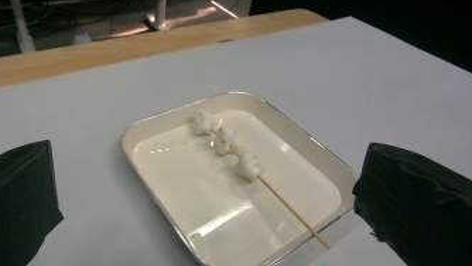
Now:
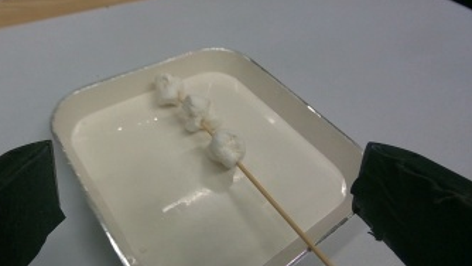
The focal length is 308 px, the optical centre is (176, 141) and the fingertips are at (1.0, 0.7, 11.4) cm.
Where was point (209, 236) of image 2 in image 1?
[239, 228]
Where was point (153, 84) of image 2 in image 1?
[191, 118]
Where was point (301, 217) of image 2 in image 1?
[308, 216]
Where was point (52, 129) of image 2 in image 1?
[123, 149]
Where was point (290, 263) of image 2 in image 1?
[299, 245]
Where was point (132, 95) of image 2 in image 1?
[175, 126]
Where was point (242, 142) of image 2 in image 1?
[261, 161]
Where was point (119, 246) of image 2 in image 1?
[180, 232]
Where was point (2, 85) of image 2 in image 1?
[75, 117]
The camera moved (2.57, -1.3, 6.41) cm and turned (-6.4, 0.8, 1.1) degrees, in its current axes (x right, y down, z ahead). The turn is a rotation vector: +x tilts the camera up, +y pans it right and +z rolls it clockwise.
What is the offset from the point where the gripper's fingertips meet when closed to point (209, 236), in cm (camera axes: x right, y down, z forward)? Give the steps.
Match in image 1: (239, 228)
Lens distortion: small
With the camera's turn undone = (239, 228) rotated by (6.4, -0.8, -1.1) degrees = (234, 191)
Parallax in y = 191 - 236 = -45 px
Pixels from centre = 191 - 141 = 50 px
Depth = (focal length × move down - pixels from centre × move ahead) / parallax = (308 × (-1.3) - 50 × 6.41) / (-45) = (-400.4 - 320.5) / (-45) = -720.9 / (-45) = 16.0 cm
Right of the camera = (x - centre x) × depth / focal length = (209 - 176) × 16.0 / 308 = 1.7 cm
Down from the camera = (y - centre y) × depth / focal length = (236 - 141) × 16.0 / 308 = 4.9 cm
From the fingertips = (right, down, depth) - fingertips = (1.7, 4.9, 16.0) - (1.0, 0.7, 11.4) = (0.7, 4.2, 4.6) cm
If I closed now, would that point be between the fingertips? no
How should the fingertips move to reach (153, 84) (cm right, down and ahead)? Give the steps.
Match in image 1: (191, 118)
Lens distortion: small
With the camera's turn undone = (191, 118) rotated by (6.4, -0.8, -1.1) degrees = (186, 83)
Parallax in x = 186 - 153 = 33 px
Pixels from centre = 186 - 176 = 10 px
Depth = (focal length × move right - pixels from centre × move ahead) / parallax = (308 × 2.57 - 10 × 6.41) / 33 = (791.56 - 64.1) / 33 = 727.46 / 33 = 22.0 cm
Right of the camera = (x - centre x) × depth / focal length = (153 - 176) × 22.0 / 308 = -1.6 cm
Down from the camera = (y - centre y) × depth / focal length = (84 - 141) × 22.0 / 308 = -4.1 cm
From the fingertips = (right, down, depth) - fingertips = (-1.6, -4.1, 22.0) - (1.0, 0.7, 11.4) = (-2.6, -4.8, 10.6) cm
If I closed now, would that point be between the fingertips? no
